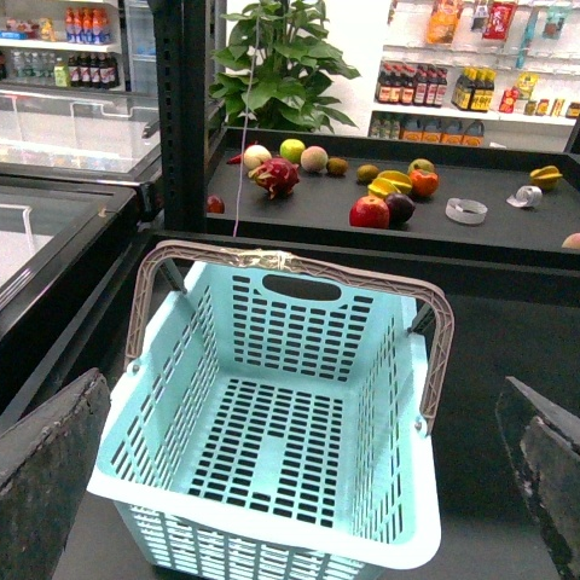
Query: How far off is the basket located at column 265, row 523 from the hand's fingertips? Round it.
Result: 28 cm.
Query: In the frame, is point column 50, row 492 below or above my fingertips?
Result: Below.
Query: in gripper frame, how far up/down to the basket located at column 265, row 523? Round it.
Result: Down: 24 cm.
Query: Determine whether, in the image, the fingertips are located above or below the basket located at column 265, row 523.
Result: Above.
